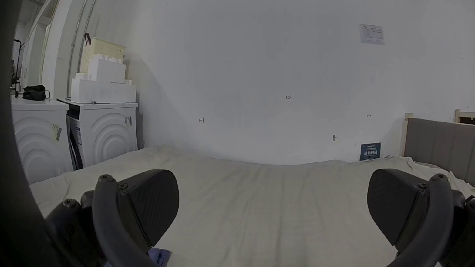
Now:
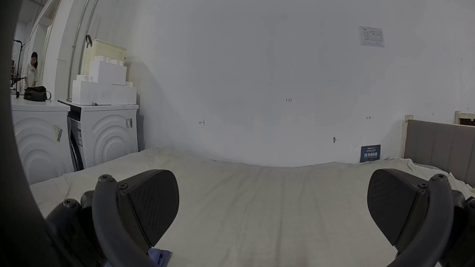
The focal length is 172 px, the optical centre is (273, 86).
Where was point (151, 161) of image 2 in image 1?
[150, 160]
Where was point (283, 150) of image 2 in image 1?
[282, 148]
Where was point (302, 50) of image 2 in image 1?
[302, 48]
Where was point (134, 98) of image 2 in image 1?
[133, 96]
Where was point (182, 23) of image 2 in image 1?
[181, 20]
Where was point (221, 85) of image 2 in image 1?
[220, 82]
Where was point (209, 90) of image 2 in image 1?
[208, 88]
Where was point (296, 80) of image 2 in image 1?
[295, 77]
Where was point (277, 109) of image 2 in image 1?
[277, 106]
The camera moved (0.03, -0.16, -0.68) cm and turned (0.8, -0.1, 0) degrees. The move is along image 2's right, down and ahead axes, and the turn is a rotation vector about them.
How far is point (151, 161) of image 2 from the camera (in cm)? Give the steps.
In image 1: (150, 160)
Lens distortion: too large to triangulate
Depth ≈ 84.2 cm
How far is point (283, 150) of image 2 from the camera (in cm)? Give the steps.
In image 1: (282, 148)
Lens distortion: small
Corrected for the turn = (282, 148) rotated by (-0.8, 0.1, 0) degrees = (282, 151)
Disparity in x = 282 - 283 = -1 px, too small to triangulate
Depth ≈ 115.1 cm
